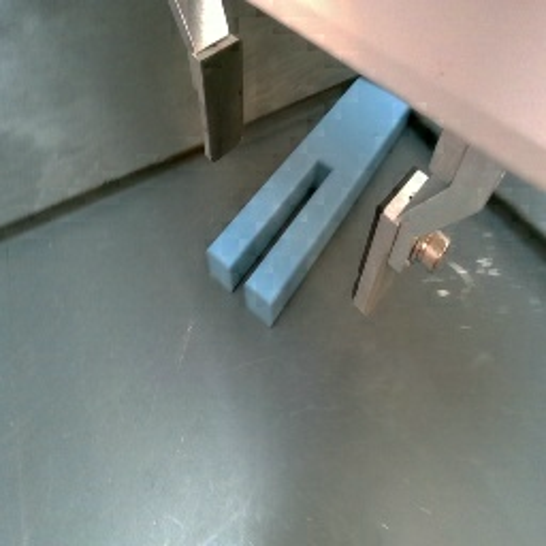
what depth is the spot at pixel x=118, y=28 at
I need it in centimeters. Answer in a sentence. -> The image puts the spot at pixel x=118, y=28 at a depth of 18.7 cm.
Now find how far the spot at pixel x=92, y=18 is from the spot at pixel x=231, y=131. I need it in centimeters. Answer in a sentence. -> The spot at pixel x=92, y=18 lies at a distance from the spot at pixel x=231, y=131 of about 11.5 cm.
Would you say the spot at pixel x=41, y=257 is behind the spot at pixel x=461, y=399, depth-wise, from the camera's view? -> yes
Is the spot at pixel x=92, y=18 nearer to the point the photo was taken from than the spot at pixel x=457, y=193? -> no
Need to know the nearer one: the spot at pixel x=500, y=340 or the spot at pixel x=231, y=131. Answer in a sentence. -> Comparing how far the spot at pixel x=500, y=340 and the spot at pixel x=231, y=131 are from the camera, the nearer is the spot at pixel x=231, y=131.
Length of the straight line joining the spot at pixel x=41, y=257 and the spot at pixel x=457, y=193, in centimeters? Answer in a sentence. -> The vector from the spot at pixel x=41, y=257 to the spot at pixel x=457, y=193 has a length of 19.6 cm.
Estimate the true distance between the spot at pixel x=500, y=340 and the spot at pixel x=461, y=399. I need it in centimeters. Answer in a sentence. -> A string stretched from the spot at pixel x=500, y=340 to the spot at pixel x=461, y=399 would measure 3.3 cm.
